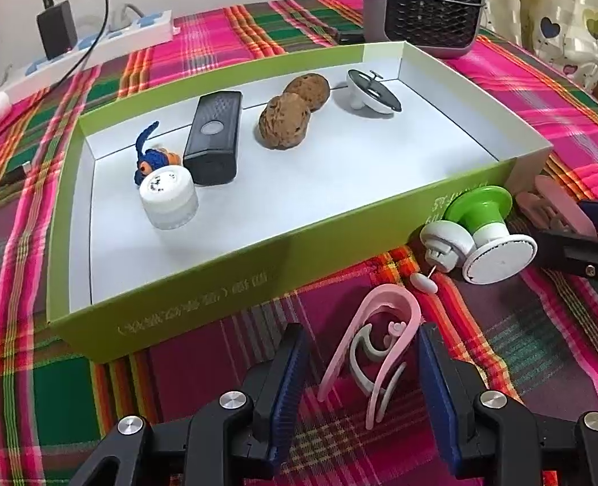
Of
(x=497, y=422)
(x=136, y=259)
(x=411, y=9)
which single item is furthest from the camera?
(x=411, y=9)

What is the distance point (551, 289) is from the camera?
5.27 inches

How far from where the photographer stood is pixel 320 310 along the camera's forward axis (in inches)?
5.37

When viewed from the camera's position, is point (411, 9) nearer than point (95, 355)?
No

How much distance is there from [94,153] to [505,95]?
1.074 ft

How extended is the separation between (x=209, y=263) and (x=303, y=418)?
0.061 meters

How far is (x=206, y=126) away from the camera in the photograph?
17.8 cm

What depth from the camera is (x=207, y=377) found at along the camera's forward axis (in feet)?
0.398

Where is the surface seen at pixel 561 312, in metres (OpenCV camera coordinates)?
(0.119, 0.033, 0.126)

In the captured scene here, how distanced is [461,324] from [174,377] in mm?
115

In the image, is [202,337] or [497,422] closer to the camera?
[497,422]

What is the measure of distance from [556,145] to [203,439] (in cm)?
28.2

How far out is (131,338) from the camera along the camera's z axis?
0.119 meters

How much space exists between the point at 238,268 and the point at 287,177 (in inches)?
3.16

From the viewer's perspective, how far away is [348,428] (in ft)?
0.353

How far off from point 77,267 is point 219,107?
11.5cm

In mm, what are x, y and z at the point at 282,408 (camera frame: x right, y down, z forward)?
(-5, 40, 79)

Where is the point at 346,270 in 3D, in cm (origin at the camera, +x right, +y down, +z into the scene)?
(2.0, 1.2, 14.6)

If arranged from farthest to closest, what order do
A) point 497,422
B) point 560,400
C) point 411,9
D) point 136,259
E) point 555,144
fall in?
point 411,9 → point 555,144 → point 136,259 → point 560,400 → point 497,422

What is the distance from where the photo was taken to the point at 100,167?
0.652 feet

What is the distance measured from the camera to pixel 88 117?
7.11 inches

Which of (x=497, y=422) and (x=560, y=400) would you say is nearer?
(x=497, y=422)

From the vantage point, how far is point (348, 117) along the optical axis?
8.53 inches
